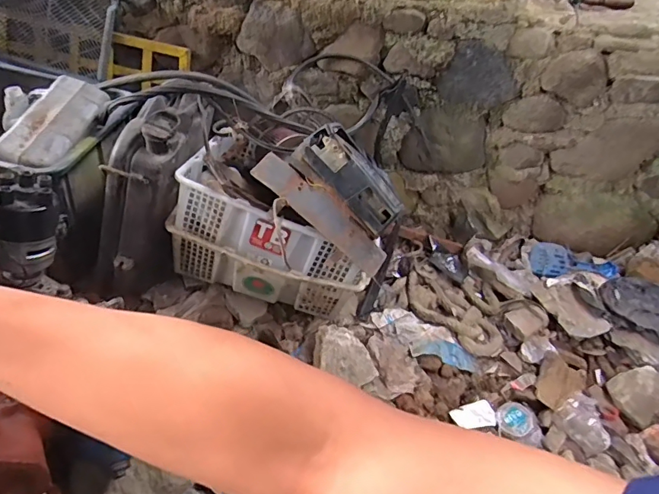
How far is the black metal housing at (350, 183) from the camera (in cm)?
103.5
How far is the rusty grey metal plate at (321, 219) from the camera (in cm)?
99.8
